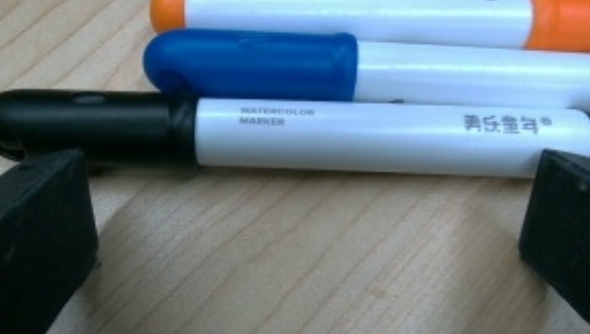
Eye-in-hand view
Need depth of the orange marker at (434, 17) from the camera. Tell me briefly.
10.4 cm.

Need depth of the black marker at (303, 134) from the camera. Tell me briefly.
9.0 cm.

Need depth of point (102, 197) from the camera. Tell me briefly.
9.8 cm.

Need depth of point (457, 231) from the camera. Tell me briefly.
9.9 cm.

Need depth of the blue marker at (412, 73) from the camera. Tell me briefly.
9.8 cm.

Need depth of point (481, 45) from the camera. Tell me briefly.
10.5 cm.

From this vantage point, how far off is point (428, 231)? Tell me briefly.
Approximately 9.9 cm.

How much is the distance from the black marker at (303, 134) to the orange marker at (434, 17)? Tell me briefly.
About 4.4 cm apart.

